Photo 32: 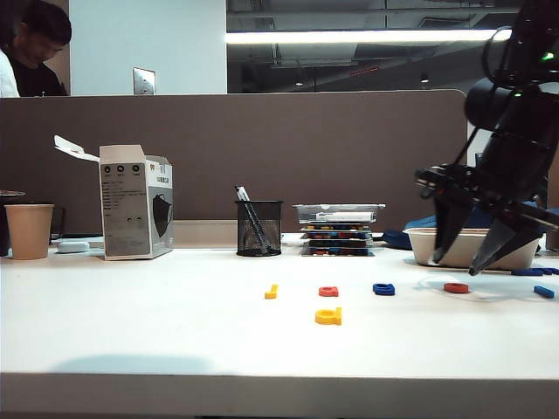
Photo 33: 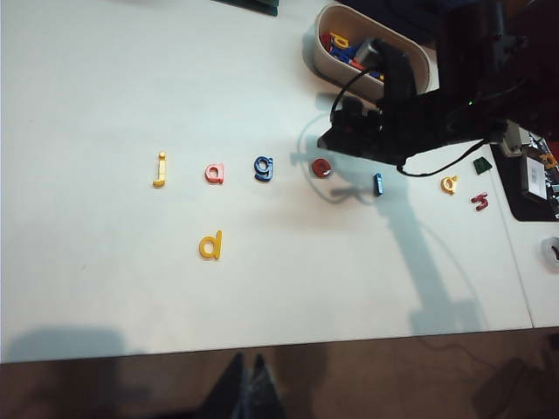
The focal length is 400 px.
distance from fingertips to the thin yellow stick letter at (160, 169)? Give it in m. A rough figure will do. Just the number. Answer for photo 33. 0.38
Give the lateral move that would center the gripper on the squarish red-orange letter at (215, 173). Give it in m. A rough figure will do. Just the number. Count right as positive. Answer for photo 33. -0.08
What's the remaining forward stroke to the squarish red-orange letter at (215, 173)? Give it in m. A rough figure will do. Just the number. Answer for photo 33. 0.36
